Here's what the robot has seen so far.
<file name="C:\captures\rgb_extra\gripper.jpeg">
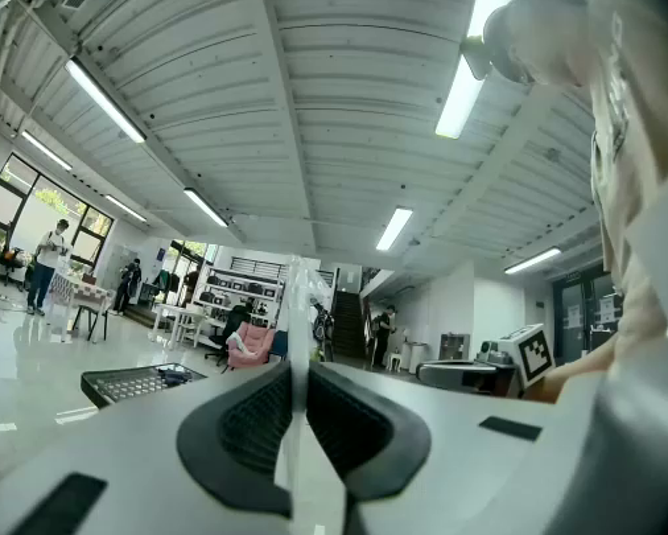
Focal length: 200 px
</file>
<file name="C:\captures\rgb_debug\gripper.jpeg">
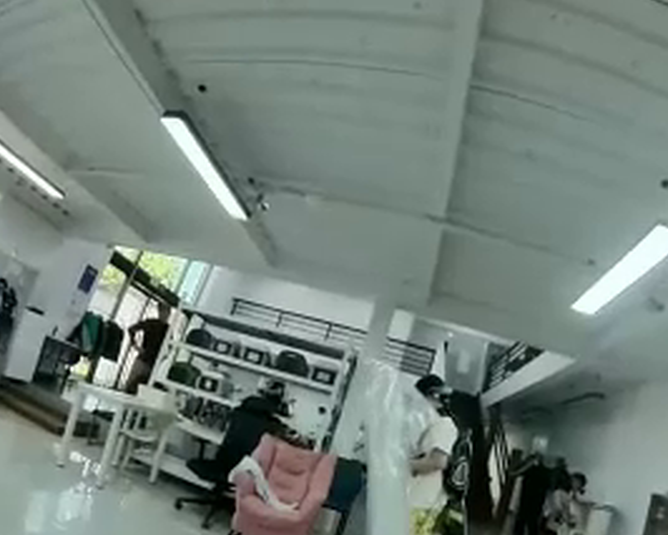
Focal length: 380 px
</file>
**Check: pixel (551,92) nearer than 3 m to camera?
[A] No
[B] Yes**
[B]

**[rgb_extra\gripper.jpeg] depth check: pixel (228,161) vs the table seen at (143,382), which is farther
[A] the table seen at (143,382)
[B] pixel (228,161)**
[B]

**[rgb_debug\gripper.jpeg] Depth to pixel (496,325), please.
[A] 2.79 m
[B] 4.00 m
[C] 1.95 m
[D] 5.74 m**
[B]

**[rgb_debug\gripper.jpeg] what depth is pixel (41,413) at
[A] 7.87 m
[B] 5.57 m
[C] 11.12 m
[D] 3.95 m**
[D]

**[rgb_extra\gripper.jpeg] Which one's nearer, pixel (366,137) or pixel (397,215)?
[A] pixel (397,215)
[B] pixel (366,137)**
[B]

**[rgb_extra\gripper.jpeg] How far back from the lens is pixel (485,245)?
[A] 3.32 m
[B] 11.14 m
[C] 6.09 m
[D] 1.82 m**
[A]

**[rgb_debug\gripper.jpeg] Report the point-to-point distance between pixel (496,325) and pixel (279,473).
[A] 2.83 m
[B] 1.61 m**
[A]

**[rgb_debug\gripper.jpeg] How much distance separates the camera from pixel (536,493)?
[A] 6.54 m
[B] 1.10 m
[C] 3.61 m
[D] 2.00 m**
[C]

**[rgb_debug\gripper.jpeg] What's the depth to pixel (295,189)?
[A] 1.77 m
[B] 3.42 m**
[B]

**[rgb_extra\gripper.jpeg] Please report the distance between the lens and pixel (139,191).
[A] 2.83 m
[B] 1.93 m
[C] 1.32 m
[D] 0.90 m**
[A]

